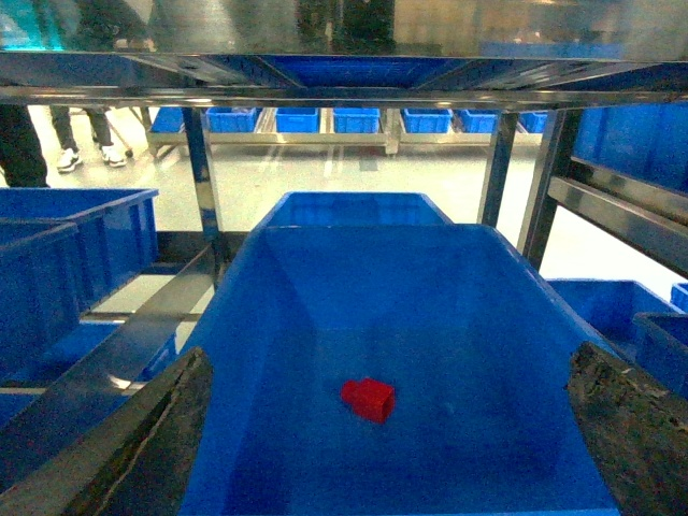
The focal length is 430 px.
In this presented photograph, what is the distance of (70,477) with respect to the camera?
0.065 meters

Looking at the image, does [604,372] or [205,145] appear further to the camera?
[205,145]

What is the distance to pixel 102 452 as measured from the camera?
0.228 ft

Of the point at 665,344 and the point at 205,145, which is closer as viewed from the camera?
the point at 665,344

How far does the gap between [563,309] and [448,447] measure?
7.65 inches

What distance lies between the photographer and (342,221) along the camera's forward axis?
1.048 m

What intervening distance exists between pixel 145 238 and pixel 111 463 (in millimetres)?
967

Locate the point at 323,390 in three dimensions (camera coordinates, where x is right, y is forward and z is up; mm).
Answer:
(-32, 537, -152)

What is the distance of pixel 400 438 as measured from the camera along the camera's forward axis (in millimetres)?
479

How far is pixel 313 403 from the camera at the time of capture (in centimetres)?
51.8

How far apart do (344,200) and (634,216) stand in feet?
1.940

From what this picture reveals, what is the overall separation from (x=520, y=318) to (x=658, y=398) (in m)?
0.413

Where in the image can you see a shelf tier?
[323,92]

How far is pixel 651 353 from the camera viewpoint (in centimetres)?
72.3

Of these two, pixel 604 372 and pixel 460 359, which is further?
pixel 460 359

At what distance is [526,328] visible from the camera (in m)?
0.456

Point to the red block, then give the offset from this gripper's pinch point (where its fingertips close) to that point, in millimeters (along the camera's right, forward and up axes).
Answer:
[369,398], offset (14, 397, -127)

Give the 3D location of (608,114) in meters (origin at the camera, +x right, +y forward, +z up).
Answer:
(0.500, 0.824, 0.298)

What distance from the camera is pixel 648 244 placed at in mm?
656
